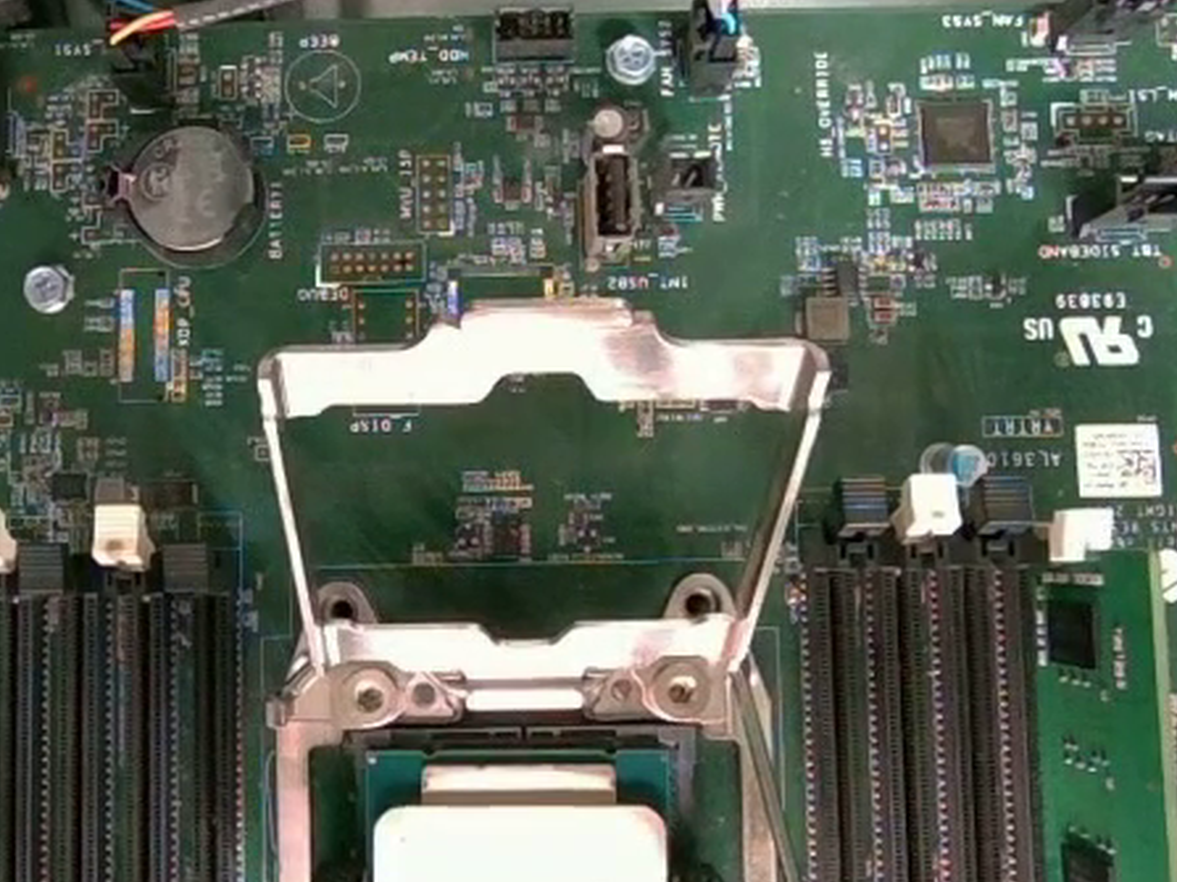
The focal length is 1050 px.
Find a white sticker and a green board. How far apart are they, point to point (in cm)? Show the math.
White sticker: pixel (1117, 456), depth ≈ 16.2 cm
Green board: pixel (538, 509), depth ≈ 16.4 cm
Difference in the image plane ≈ 9.1 cm
Depth difference = 16.4 - 16.2 = 0.2 cm
Total distance = sqrt(difference in the image plane^2 + depth difference^2) = sqrt(9.1^2 + 0.2^2) = 9.1 cm
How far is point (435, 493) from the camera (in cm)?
16.4
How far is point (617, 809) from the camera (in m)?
0.147
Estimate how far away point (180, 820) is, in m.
0.158
